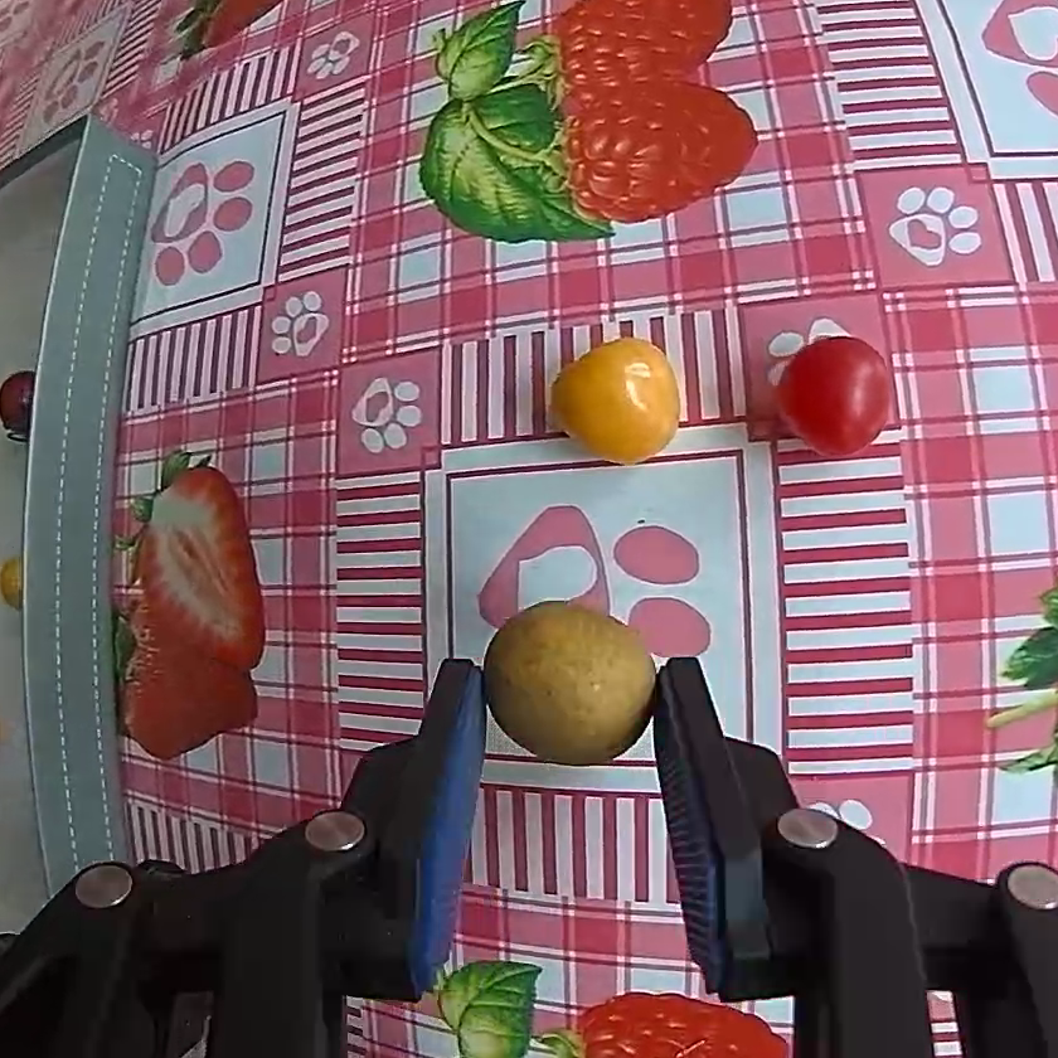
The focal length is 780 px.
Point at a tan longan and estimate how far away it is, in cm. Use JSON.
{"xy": [572, 683], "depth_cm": 11.0}
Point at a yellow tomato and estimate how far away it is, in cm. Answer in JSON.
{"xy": [619, 403], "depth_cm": 14.0}
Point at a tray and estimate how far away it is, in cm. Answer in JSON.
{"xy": [78, 438], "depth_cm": 20.0}
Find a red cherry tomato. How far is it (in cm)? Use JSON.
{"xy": [834, 392], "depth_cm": 12.8}
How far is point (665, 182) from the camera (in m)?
0.163
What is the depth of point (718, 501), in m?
0.149
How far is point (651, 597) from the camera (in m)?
0.151
